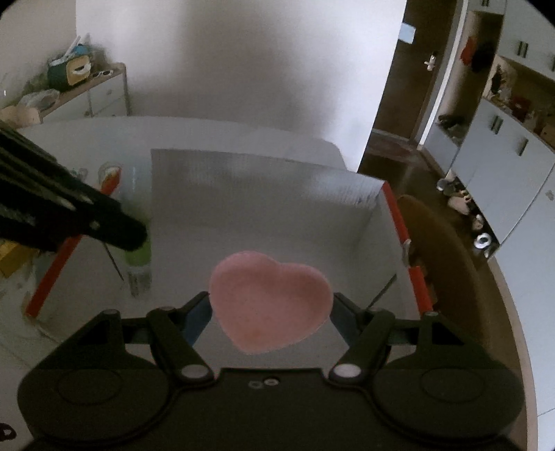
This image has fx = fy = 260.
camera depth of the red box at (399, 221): 8 in
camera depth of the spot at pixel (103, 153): 17 in
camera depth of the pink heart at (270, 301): 5 in
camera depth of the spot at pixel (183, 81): 40 in
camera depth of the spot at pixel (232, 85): 40 in
